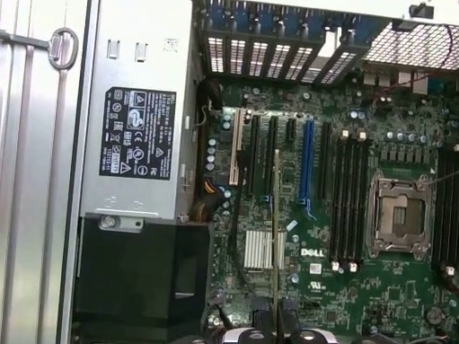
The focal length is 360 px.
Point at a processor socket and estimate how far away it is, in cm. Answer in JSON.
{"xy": [400, 203], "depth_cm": 41.3}
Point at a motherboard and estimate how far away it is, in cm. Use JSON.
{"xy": [357, 143], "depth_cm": 40.9}
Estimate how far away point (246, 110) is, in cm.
40.4
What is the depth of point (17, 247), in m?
0.404
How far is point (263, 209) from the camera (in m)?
0.405
